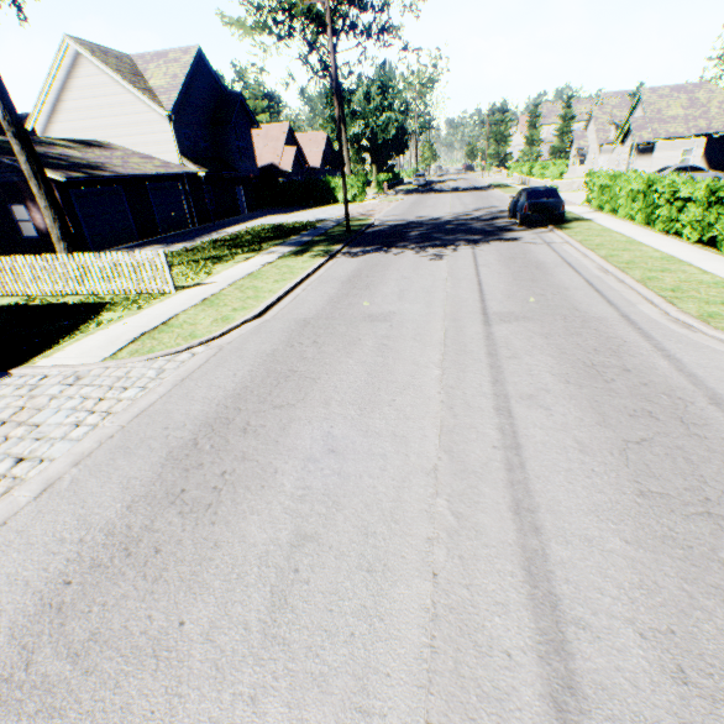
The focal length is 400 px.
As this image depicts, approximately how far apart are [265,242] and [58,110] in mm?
20520

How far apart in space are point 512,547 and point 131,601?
3.20 metres

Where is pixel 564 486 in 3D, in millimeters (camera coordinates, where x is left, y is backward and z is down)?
(-2049, -3926, 1259)

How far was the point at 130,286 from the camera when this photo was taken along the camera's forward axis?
40.1ft

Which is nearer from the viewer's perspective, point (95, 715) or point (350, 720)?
point (350, 720)

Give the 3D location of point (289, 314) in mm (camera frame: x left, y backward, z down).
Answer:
(1733, -9613, -1141)

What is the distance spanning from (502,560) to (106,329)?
378 inches

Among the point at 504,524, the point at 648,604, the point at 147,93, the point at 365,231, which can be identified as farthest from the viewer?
the point at 147,93

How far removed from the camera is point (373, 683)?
2.56 meters

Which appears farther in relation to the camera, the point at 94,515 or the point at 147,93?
the point at 147,93

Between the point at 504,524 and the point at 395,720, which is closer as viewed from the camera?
the point at 395,720

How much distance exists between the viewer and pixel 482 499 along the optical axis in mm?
3875

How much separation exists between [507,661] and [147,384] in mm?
6344

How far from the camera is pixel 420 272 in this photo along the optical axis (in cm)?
1224

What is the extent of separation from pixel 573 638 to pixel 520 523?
1.00 metres

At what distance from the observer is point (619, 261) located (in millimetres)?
11258

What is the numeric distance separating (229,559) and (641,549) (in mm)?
3546

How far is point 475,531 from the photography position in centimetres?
355

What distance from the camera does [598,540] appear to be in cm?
334

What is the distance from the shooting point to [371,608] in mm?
3010

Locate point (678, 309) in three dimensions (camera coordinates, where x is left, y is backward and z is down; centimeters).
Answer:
(-627, -766, -103)

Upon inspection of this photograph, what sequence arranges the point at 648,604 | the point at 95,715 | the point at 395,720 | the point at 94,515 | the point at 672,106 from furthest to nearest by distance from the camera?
the point at 672,106 → the point at 94,515 → the point at 648,604 → the point at 95,715 → the point at 395,720

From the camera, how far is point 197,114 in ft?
95.0
